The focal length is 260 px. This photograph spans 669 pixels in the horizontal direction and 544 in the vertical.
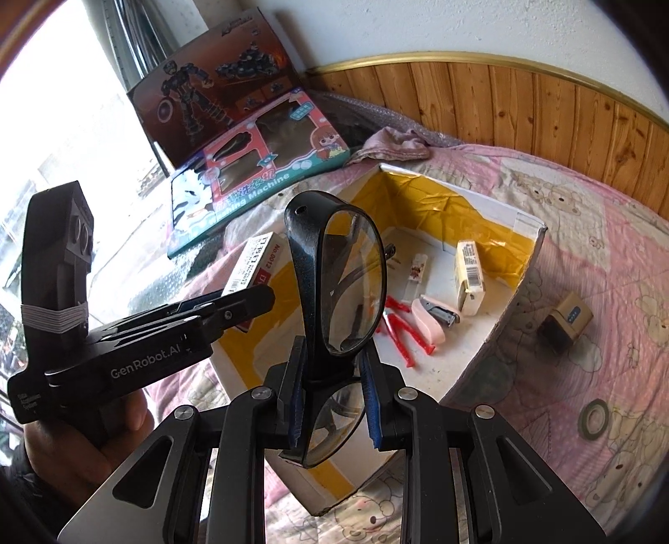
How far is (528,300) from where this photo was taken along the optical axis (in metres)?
0.257

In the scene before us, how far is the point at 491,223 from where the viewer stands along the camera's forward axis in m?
0.240

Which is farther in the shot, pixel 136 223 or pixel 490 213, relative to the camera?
pixel 136 223

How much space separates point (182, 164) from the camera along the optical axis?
615mm

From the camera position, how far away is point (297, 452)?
90 millimetres

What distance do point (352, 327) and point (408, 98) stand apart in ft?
2.019

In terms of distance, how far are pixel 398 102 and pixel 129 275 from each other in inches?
135.70

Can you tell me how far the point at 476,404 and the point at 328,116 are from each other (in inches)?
27.68

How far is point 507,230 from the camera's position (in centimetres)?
22.6

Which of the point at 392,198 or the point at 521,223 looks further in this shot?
the point at 392,198

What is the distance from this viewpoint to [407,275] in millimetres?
339

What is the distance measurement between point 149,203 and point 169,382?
4.966 meters

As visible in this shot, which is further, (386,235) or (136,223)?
(136,223)

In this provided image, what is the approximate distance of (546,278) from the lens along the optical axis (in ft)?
0.857

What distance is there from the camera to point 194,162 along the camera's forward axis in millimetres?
601

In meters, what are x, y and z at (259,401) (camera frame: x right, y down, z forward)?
(-0.023, 0.040, 0.074)

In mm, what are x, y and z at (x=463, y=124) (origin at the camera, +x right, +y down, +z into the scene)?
(300, -347, 453)

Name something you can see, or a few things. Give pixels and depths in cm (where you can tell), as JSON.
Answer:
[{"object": "brown cube-shaped box", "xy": [565, 320]}, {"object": "pink stapler", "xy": [435, 316], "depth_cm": 27.7}, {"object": "small white tube", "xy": [418, 268], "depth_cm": 33.3}, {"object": "cream-coloured carton", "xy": [469, 272], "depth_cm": 25.4}]
